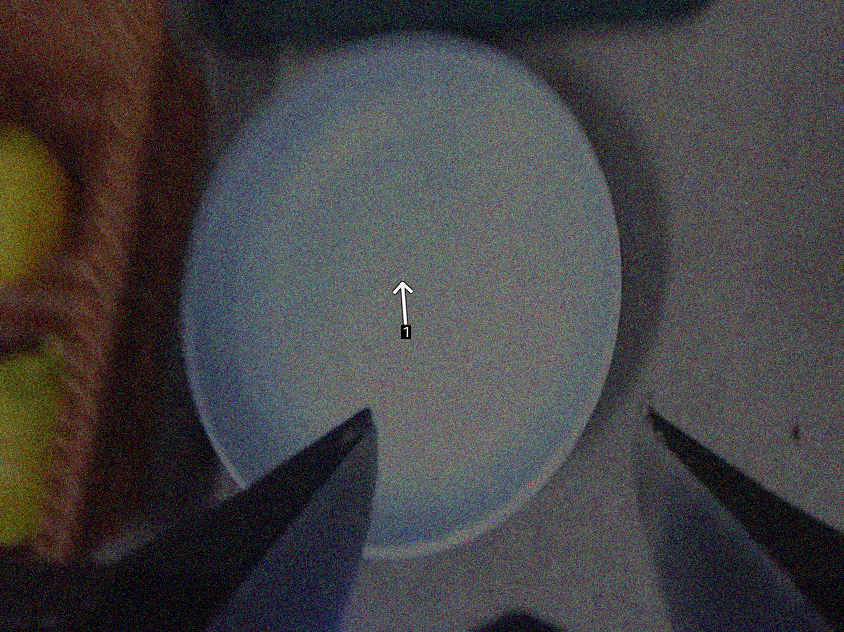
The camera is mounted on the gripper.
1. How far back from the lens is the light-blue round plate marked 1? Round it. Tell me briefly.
Its depth is about 31 cm.
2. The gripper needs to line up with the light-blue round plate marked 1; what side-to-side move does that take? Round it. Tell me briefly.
Roughly 5 cm left for the light-blue round plate marked 1.
